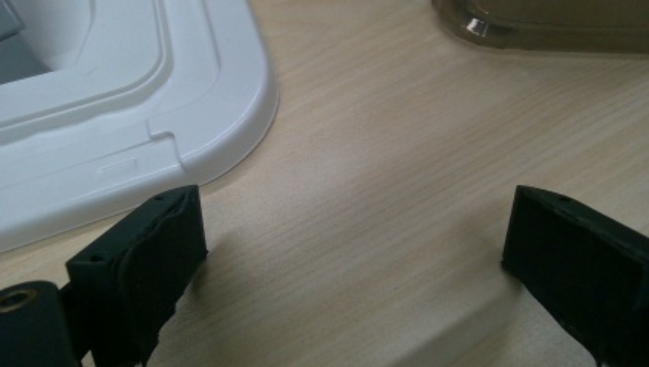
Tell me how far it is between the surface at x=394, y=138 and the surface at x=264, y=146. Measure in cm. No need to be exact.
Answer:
The straight-line distance between the surface at x=394, y=138 and the surface at x=264, y=146 is 5 cm.
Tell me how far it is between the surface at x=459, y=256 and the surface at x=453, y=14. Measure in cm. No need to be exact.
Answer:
The straight-line distance between the surface at x=459, y=256 and the surface at x=453, y=14 is 11 cm.
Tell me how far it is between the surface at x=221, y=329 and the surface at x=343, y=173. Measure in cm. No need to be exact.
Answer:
The straight-line distance between the surface at x=221, y=329 and the surface at x=343, y=173 is 6 cm.
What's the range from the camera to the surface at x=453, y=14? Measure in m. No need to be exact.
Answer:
In this image, the depth of the surface at x=453, y=14 is roughly 0.14 m.
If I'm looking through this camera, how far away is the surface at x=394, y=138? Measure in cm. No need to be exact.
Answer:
Looking through the camera, the surface at x=394, y=138 is about 12 cm away.
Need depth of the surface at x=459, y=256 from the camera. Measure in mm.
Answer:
The surface at x=459, y=256 is at a depth of 101 mm.
